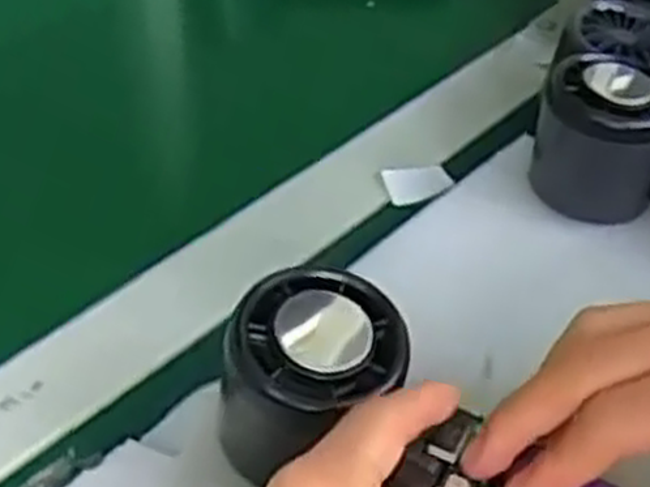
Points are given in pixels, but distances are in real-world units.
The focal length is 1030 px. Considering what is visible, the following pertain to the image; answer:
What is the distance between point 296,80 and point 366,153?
23.1cm

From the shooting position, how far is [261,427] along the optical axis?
0.31 metres

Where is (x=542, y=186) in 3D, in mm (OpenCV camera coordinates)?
(99, -26, 462)

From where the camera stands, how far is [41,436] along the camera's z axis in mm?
375

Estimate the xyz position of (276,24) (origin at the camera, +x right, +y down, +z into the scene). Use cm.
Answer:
(-3.1, -14.0, 65.1)

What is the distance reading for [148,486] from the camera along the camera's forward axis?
1.127ft

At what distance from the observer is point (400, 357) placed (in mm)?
319

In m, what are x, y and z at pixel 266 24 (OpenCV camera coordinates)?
(-0.037, -0.141, 0.654)

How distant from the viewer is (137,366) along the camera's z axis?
0.40m

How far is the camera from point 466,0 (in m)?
0.61

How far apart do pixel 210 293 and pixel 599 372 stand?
17.2 centimetres

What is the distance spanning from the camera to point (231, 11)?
0.66 meters

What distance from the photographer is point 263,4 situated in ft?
2.09

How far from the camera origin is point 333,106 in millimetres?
705
